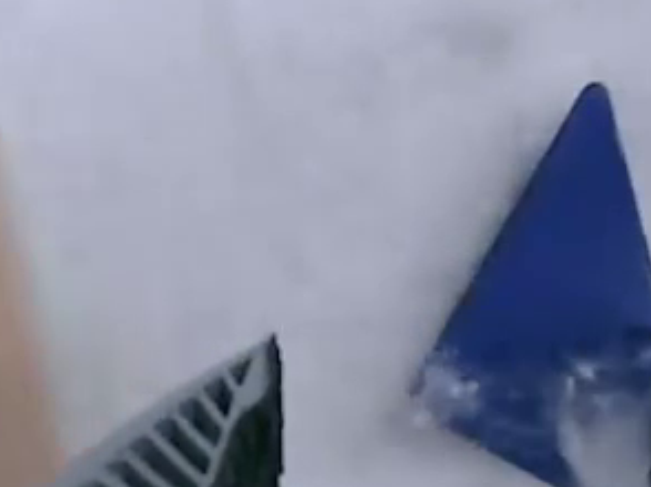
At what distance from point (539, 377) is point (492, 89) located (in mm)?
38

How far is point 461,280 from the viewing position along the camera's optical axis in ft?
0.431

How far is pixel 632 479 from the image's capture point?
5.18 inches

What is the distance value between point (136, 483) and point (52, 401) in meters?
0.027

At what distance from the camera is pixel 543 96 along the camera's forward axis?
5.14 inches

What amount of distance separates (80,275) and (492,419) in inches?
2.19

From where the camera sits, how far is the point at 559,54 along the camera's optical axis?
0.427 ft

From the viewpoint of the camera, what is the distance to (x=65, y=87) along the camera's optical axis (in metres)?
0.125

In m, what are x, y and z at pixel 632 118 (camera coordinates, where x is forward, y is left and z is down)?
(0.132, -0.041, -0.017)

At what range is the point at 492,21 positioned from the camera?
12.9 centimetres

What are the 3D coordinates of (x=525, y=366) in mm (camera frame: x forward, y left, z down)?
(129, -26, 16)

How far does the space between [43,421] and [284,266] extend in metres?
0.035

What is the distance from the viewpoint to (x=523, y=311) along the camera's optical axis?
128 mm

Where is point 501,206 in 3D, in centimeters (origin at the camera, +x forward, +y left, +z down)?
(13.1, -2.3, -0.5)

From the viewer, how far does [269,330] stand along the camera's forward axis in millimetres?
130

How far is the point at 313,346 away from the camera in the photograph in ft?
0.427
